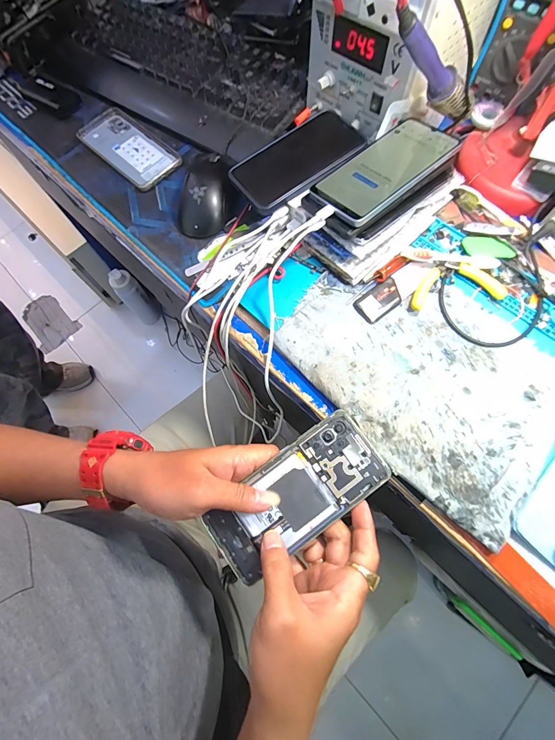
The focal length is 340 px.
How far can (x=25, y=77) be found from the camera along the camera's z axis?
57.5 cm

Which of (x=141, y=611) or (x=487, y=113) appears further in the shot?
(x=487, y=113)

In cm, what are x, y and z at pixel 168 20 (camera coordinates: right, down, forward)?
(-17.8, -57.0, 54.9)

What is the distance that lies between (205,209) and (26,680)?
17.82 inches

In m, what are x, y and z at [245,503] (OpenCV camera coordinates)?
(-0.026, 0.109, 0.275)

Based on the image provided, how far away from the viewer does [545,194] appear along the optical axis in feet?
1.275

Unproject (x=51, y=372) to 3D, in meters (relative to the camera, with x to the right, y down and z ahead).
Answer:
(-0.787, 0.008, 1.170)

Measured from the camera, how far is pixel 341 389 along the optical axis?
34.7 centimetres

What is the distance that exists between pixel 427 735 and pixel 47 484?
3.899 ft

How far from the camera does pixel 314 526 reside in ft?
0.944

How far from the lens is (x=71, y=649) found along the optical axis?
0.234 m

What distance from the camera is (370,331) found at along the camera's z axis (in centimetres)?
37.3

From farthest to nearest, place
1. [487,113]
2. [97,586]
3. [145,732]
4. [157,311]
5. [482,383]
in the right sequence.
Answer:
[157,311]
[487,113]
[482,383]
[97,586]
[145,732]

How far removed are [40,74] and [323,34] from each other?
0.507 m

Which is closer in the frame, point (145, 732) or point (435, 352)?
point (145, 732)

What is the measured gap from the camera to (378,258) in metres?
0.388

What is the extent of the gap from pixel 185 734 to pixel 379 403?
33.2cm

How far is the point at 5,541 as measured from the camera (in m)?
0.244

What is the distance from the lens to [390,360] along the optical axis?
0.359 metres

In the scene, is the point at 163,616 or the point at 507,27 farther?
the point at 507,27

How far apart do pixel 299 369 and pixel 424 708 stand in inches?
44.76

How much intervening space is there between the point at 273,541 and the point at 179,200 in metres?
0.422

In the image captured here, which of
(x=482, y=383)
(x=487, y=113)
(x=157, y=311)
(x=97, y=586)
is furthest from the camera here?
(x=157, y=311)
